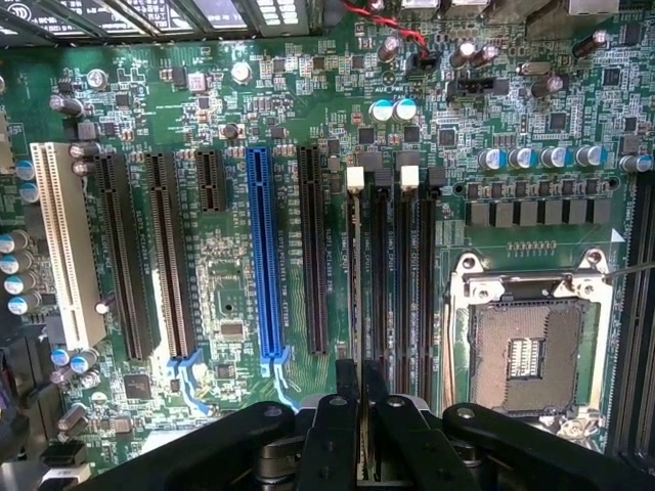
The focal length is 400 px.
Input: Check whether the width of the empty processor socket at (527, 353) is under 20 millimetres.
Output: No
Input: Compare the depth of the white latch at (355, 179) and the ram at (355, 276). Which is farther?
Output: The ram
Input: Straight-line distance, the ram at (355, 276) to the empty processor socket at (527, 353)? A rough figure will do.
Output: 89 millimetres
